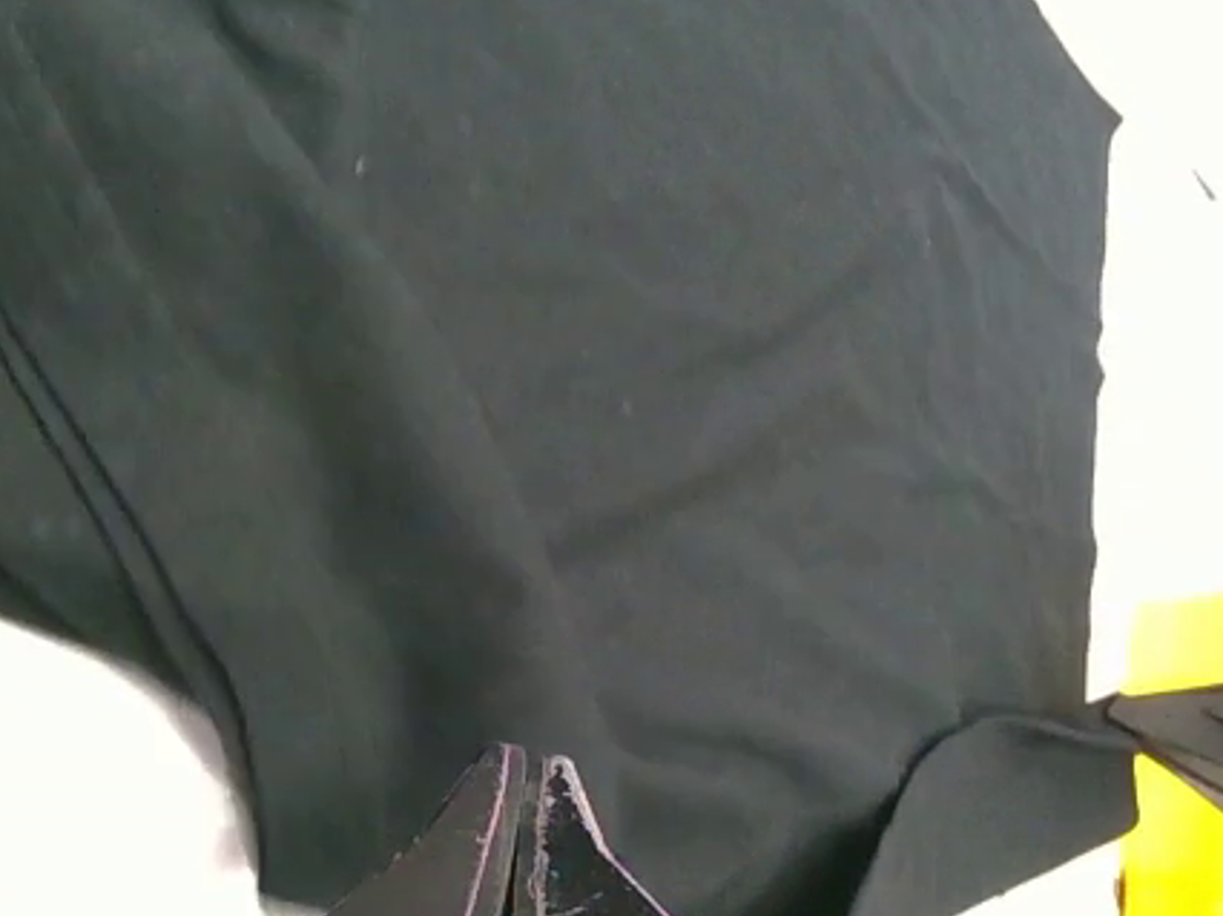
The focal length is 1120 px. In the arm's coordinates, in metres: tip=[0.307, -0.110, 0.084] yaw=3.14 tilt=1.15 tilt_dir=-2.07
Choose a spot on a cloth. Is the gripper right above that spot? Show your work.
Cloth: at (667, 486)
Where the gripper would land: (263, 755)
Error right in the picture ≈ 0.126 m
Error up in the picture ≈ 0.065 m
Picture right, in the arm's axes = (cos(yaw), sin(yaw)) = (cos(3.14), sin(3.14)) = (-1.000, 0.002)
Picture up, in the arm's axes = (-sin(yaw), cos(yaw)) = (-0.002, -1.000)
Move = error right · picture right + error up · picture up = 0.126 · (-1.000, 0.002) + 0.065 · (-0.002, -1.000) = (-0.126, -0.065) m
New position = tip + move = (0.307, -0.110) + (-0.126, -0.065) = (0.181, -0.175) m
Length of the move = √((-0.126)² + (-0.065)²) = 0.142 m
Lined up (within 0.02 m)? 0.142 ≥ 0.02, so no
